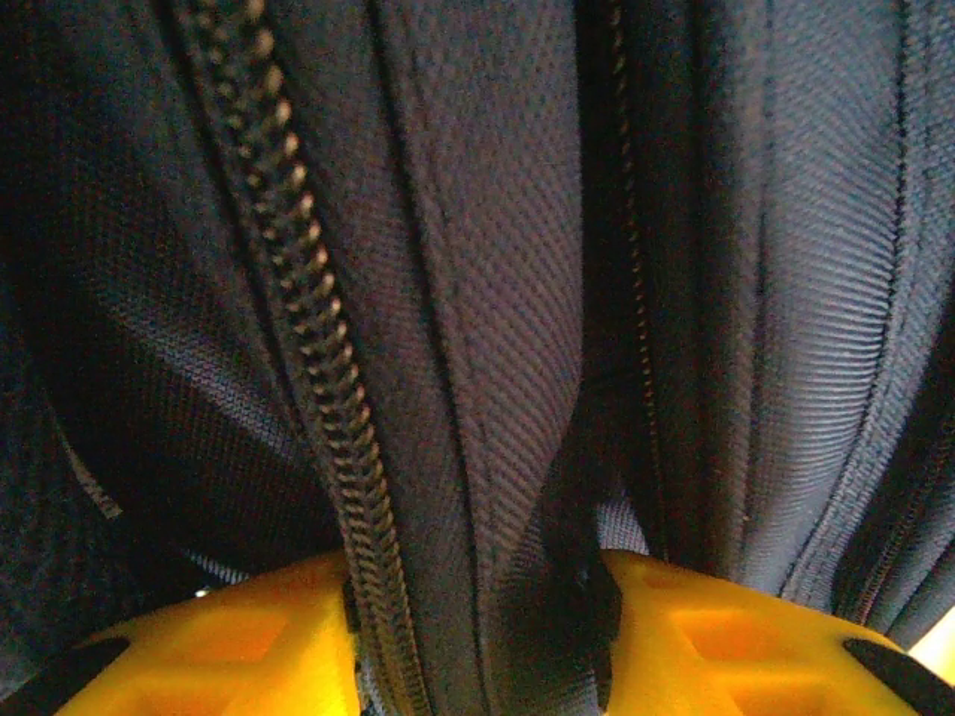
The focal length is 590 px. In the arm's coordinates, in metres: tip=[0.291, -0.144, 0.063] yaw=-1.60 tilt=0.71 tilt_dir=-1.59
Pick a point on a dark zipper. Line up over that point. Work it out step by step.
Dark zipper: at (227, 36)
Going straight down, the gripper lands at: (483, 576)
Gap right in the image: about -0.027 m
Gap up in the image: about 0.075 m
Image right, in the arm's axes = (cos(yaw), sin(yaw)) = (cos(-1.60), sin(-1.60)) = (-0.029, -1.000)
Image up, in the arm's axes = (-sin(yaw), cos(yaw)) = (1.000, -0.029)
Move = gap right * image right + gap up * image up = -0.027 * (-0.029, -1.000) + 0.075 * (1.000, -0.029) = (0.076, 0.025) m
Target = tip + move = (0.291, -0.144) + (0.076, 0.025) = (0.367, -0.119) m
Distance to move = sqrt(0.076^2 + 0.025^2) = 0.080 m
Lined up already (within 0.02 m)? 0.080 >= 0.02, so no
